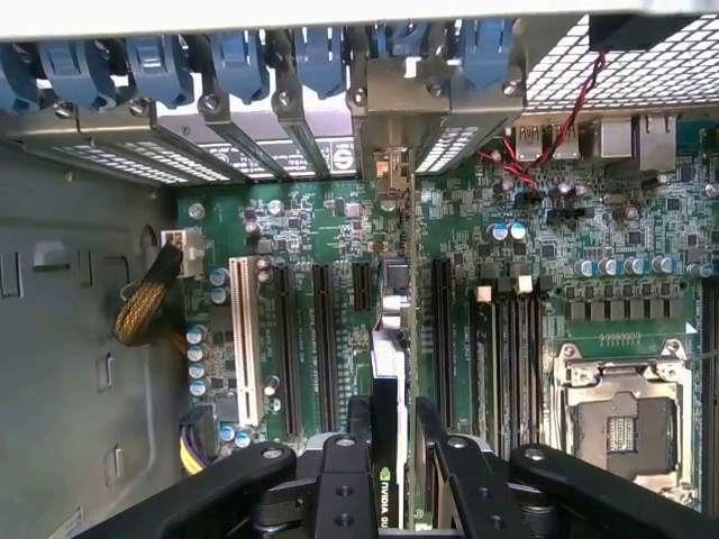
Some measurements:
Could you estimate how far the CPU socket @ [612, 417] is from the camera? A rough figure will do.
Answer:
235 mm
Going by depth from the camera, is the gpu @ [390, 338] the nearer one relative to the spot at [448, 364]? Return a boolean.
Answer:
True
Depth order question: does the spot at [448, 284] come after the spot at [480, 76] going away from the camera? Return a boolean.
Answer:
True
Figure out whether the spot at [290, 239] or the spot at [53, 367] is nearer the camera.
Answer:
The spot at [53, 367]
How far off is the spot at [121, 344] from whoever took this picture? A rough figure will do.
Answer:
187 mm
